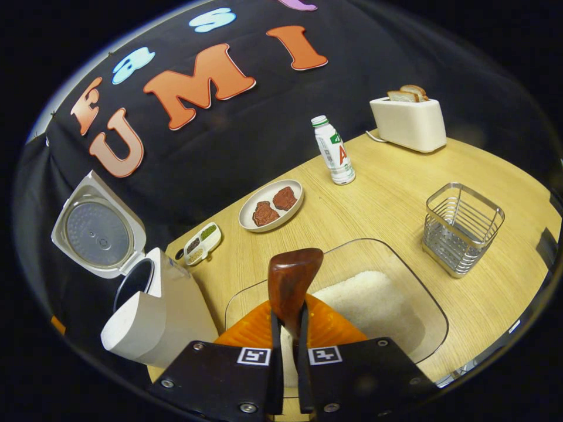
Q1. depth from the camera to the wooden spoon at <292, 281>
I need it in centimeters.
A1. 8.9 cm

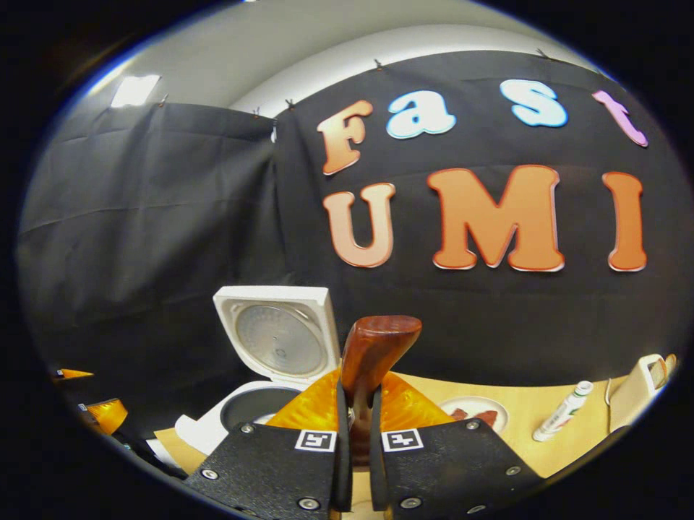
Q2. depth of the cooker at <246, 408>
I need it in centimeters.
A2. 37.5 cm

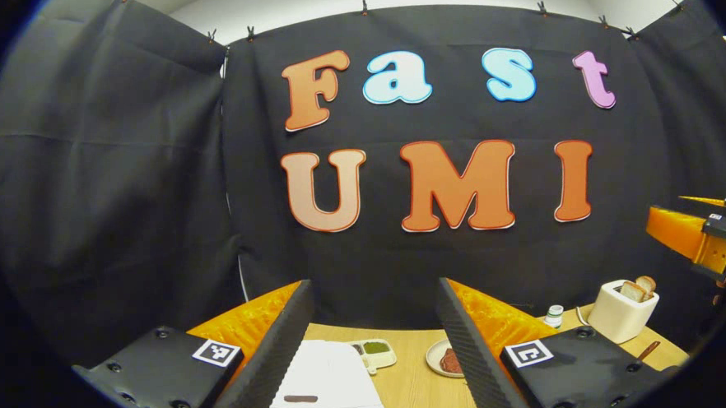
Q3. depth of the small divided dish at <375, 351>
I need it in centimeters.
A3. 66.4 cm

